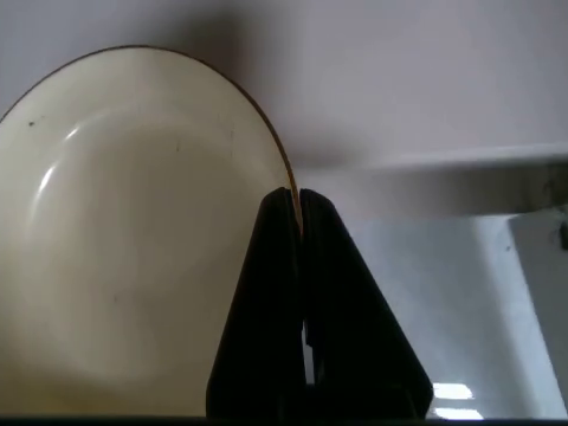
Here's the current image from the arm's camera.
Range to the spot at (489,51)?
18.6 cm.
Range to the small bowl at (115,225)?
16.4 cm.
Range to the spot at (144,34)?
22.3 cm.
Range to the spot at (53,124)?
16.5 cm.
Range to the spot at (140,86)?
16.0 cm.
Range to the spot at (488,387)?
51.7 cm.
